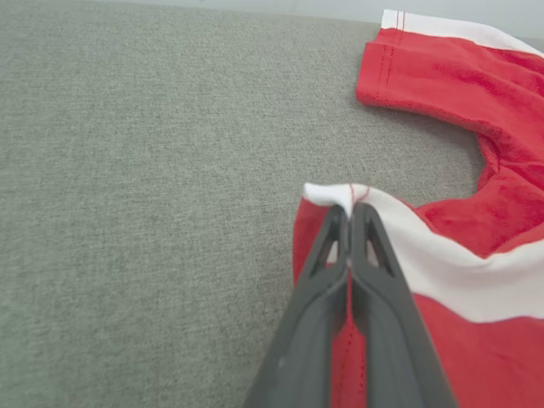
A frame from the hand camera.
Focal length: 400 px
Question: The spot at (x=189, y=286) and the spot at (x=73, y=109): distance? [mm]
Answer: 99 mm

Question: Judging by depth only, is the spot at (x=189, y=286) nearer to the viewer than the spot at (x=73, y=109)?
Answer: yes

Question: Depth to the spot at (x=346, y=178), please. [mm]
Answer: 171 mm

Question: Along the viewing direction, how far away is the spot at (x=514, y=287)? [mm]
Answer: 136 mm

Question: The spot at (x=111, y=26) or the spot at (x=132, y=222), farther from camera?
Answer: the spot at (x=111, y=26)

Question: Where along the depth axis is the spot at (x=319, y=41), counting from the camera? [mm]
Answer: 260 mm

